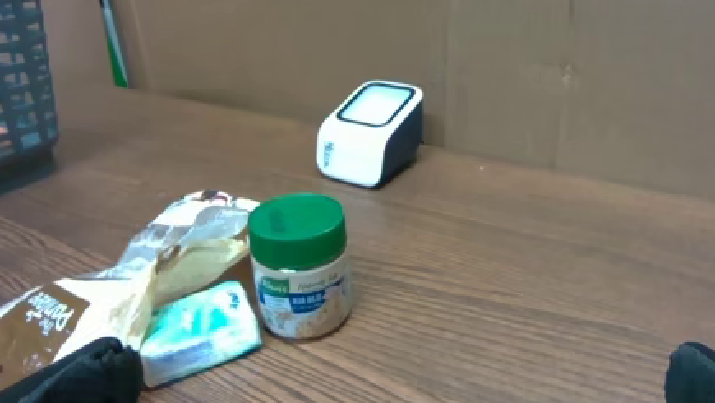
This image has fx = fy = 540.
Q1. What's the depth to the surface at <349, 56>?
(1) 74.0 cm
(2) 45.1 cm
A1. 1

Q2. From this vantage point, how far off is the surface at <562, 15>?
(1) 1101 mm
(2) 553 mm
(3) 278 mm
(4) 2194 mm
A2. 2

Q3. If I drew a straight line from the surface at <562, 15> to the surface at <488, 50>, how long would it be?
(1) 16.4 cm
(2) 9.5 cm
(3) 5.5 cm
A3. 2

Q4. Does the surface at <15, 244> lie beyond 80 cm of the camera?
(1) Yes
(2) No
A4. 2

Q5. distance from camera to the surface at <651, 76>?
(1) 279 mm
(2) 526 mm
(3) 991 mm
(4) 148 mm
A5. 2

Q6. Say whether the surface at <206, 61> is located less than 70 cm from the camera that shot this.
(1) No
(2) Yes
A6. 1

